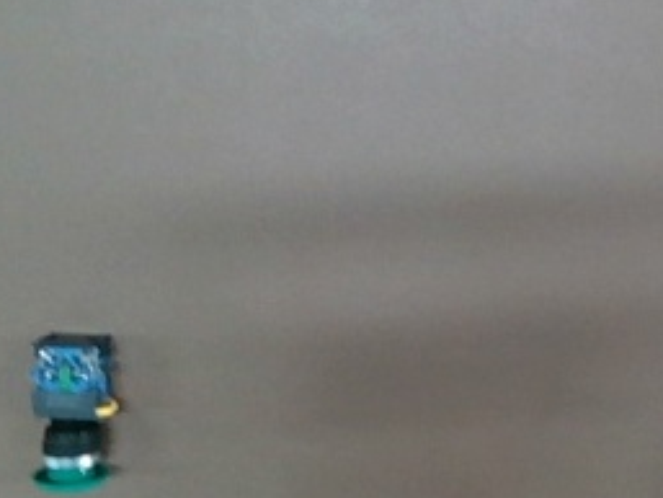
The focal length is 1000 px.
### Depth of the spot at (581, 194) from the viewer? Answer in cm.
52.1 centimeters

### What's the distance to the spot at (543, 380) from the camera position? Answer in cm.
54.2 centimeters

### At what distance from the camera does the spot at (579, 127) appear? Answer in cm.
51.5 centimeters

